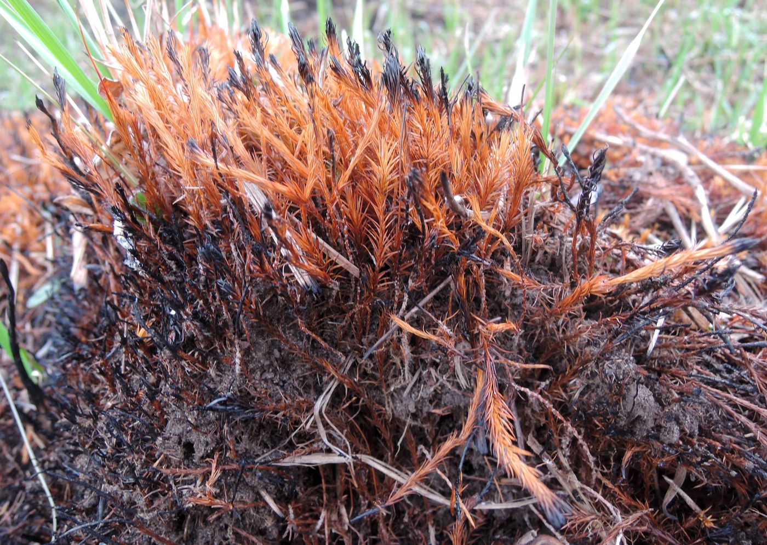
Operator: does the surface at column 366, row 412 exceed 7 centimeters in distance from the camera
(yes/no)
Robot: yes
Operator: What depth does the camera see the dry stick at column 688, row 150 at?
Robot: approx. 17.1 centimeters
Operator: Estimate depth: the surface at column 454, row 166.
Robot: approx. 10.6 centimeters
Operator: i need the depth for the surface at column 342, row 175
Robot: approx. 10.6 centimeters
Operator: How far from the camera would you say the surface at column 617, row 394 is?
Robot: approx. 11.1 centimeters
